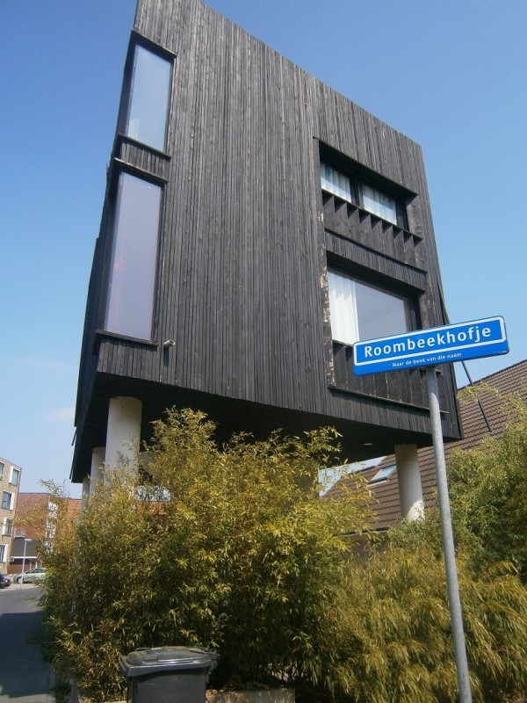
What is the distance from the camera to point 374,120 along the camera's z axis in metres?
13.5

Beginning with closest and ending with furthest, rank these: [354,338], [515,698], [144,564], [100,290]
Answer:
1. [144,564]
2. [515,698]
3. [100,290]
4. [354,338]

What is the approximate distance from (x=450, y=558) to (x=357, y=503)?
235cm

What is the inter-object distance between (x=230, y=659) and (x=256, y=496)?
5.00ft

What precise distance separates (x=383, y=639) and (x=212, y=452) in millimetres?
2482

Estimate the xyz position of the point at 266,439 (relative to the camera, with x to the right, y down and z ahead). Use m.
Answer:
(0.06, 1.73, 10.83)

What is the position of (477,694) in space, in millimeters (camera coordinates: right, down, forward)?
(2086, 3345, 5375)

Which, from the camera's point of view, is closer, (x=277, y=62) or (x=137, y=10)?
(x=137, y=10)

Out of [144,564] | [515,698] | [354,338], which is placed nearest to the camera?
[144,564]

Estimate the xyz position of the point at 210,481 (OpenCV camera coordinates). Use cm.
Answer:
(-53, 129, 549)

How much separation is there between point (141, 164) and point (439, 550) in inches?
282

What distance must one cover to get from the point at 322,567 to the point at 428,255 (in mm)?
9419

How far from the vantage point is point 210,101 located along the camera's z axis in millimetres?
10078

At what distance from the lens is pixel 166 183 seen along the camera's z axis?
29.1 feet

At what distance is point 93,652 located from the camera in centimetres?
489

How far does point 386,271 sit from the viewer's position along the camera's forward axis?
11.9m

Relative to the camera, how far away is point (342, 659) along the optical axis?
530 centimetres

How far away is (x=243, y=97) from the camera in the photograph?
34.9 feet

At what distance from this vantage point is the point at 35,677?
29.7ft

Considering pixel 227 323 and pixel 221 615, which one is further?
pixel 227 323

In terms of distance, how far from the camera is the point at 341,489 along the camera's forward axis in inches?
239

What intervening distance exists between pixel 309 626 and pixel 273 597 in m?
0.63

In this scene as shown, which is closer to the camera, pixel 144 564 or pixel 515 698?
pixel 144 564
